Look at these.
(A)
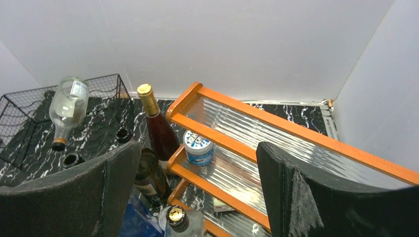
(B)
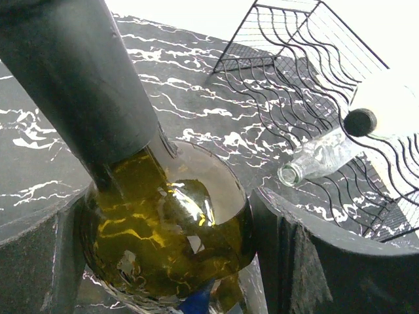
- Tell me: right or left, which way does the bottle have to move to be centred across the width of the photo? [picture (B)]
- left
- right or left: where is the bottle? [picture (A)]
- left
